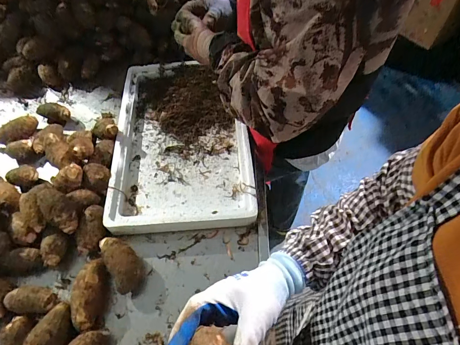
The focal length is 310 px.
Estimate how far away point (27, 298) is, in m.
0.516
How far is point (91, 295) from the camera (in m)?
0.521
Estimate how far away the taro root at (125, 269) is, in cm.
57.0
